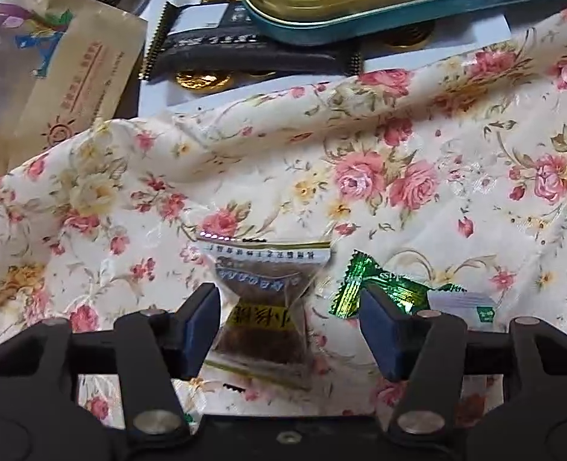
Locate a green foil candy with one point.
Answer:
(373, 275)

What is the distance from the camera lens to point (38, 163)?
0.742 ft

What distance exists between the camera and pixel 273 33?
21.5cm

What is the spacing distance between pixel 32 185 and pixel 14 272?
0.074 meters

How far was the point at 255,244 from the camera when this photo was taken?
0.690ft

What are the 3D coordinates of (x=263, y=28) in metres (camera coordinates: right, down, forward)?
(-0.011, -0.104, 0.217)

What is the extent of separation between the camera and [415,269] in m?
0.214

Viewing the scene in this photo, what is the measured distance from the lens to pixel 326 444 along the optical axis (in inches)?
2.23

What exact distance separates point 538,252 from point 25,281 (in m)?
0.313

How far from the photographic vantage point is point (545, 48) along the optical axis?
0.598 feet

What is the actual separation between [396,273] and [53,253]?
0.211 m

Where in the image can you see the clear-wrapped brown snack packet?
(261,306)

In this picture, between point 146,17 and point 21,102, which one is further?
point 146,17

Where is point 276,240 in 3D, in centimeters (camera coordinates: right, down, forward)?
(-0.4, 0.5, 23.8)

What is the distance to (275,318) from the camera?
200 millimetres

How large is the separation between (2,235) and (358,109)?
21.8 centimetres

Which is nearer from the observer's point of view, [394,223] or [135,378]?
[135,378]

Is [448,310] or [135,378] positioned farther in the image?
[448,310]

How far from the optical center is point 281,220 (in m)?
0.240
